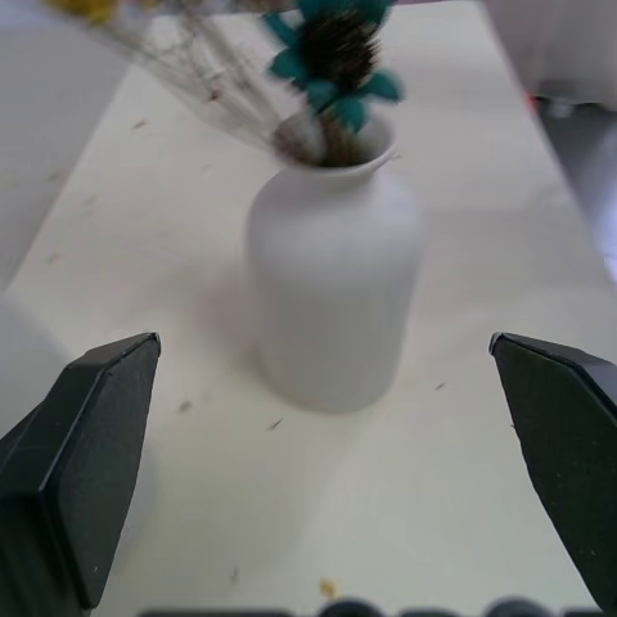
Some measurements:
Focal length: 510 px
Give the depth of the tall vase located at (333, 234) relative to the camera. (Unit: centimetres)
18
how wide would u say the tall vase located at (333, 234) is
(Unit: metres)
0.07
